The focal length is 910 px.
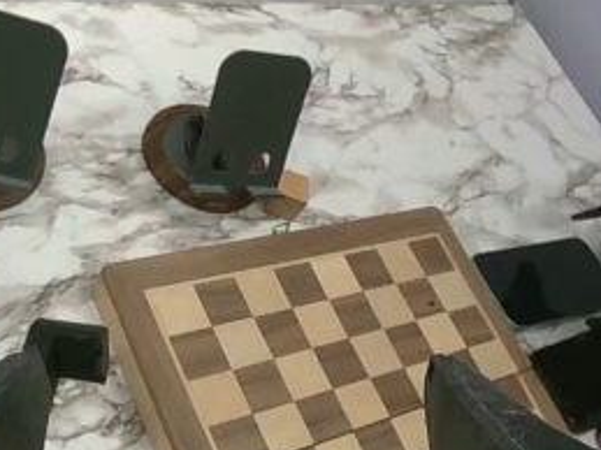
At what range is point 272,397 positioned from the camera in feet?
1.77

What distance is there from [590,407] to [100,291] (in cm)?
38.4

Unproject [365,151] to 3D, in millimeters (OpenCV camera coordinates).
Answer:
(53, -59, 749)

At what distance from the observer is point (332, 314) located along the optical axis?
0.60 metres

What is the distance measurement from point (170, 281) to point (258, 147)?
0.377ft

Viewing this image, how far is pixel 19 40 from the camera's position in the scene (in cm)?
49.3

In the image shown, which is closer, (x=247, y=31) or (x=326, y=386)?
(x=326, y=386)

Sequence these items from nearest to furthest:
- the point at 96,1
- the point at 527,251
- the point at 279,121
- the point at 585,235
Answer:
the point at 279,121 < the point at 96,1 < the point at 527,251 < the point at 585,235

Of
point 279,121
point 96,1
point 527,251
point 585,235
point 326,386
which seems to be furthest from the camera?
point 585,235

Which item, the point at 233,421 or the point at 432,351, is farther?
the point at 432,351

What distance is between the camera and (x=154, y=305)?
53.9cm

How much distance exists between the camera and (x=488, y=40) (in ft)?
3.06

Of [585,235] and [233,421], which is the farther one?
[585,235]

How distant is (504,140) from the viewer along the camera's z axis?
2.781 feet

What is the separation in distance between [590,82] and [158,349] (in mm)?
648

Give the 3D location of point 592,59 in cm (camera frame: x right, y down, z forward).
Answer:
(31.0, -17.6, 98.2)

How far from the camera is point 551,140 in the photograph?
0.88 metres

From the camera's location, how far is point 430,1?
3.041ft

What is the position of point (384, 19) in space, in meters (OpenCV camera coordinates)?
(0.078, -0.193, 0.870)

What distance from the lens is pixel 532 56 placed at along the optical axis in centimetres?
95.7

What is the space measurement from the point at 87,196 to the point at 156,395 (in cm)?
15.6

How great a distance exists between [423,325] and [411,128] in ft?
0.73

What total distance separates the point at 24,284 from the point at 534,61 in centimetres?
62.0
